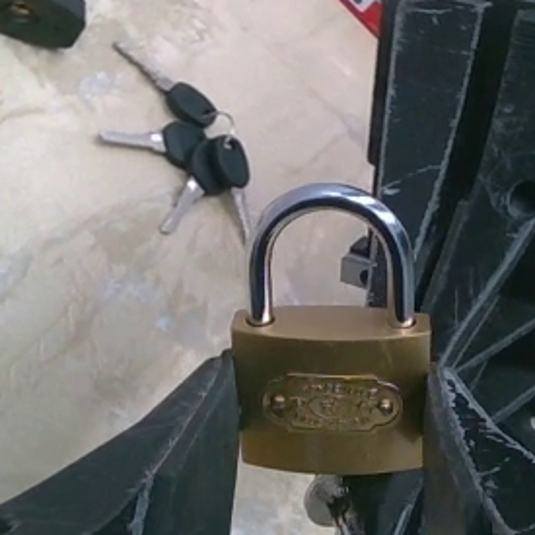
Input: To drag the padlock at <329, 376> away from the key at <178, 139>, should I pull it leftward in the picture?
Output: No
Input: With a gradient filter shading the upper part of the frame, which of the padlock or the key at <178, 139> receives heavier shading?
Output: The key
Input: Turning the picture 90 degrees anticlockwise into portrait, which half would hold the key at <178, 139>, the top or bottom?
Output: Bottom
